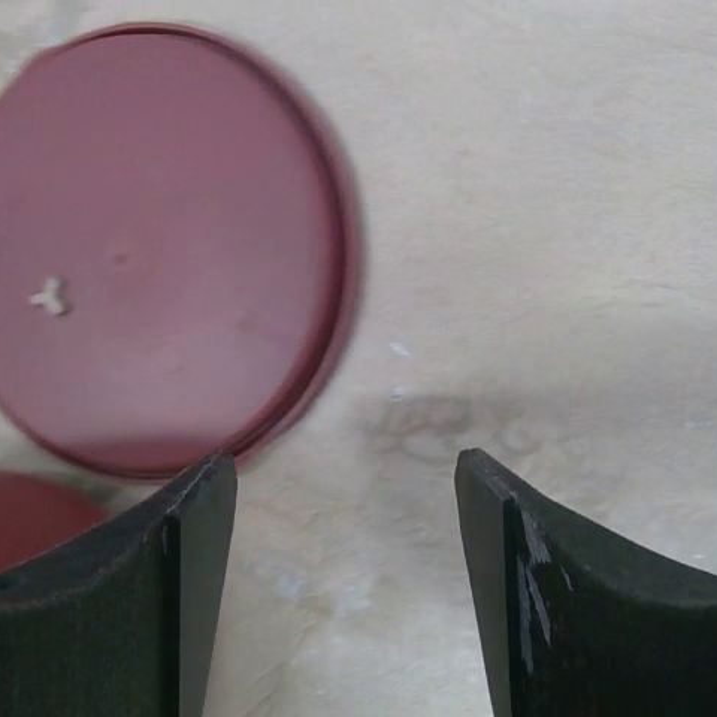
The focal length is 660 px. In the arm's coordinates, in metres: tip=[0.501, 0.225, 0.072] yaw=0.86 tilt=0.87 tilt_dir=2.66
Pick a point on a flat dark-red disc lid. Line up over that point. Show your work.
Flat dark-red disc lid: pixel (150, 247)
Spot straight below the gripper: (391, 501)
Gap right in the picture: about -0.068 m
Gap up in the picture: about 0.077 m
Picture right, in the arm's axes = (cos(yaw), sin(yaw)) = (cos(0.86), sin(0.86)) = (0.652, 0.758)
Picture up, in the arm's axes = (-sin(yaw), cos(yaw)) = (-0.758, 0.652)
Move = gap right * picture right + gap up * picture up = -0.068 * (0.652, 0.758) + 0.077 * (-0.758, 0.652) = (-0.103, -0.001) m
Goal = tip + move = (0.501, 0.225) + (-0.103, -0.001) = (0.398, 0.224) m
Distance to move = sqrt((-0.103)^2 + (-0.001)^2) = 0.103 m
Lined up to begin with (within 0.02 m)? 0.103 >= 0.02, so no
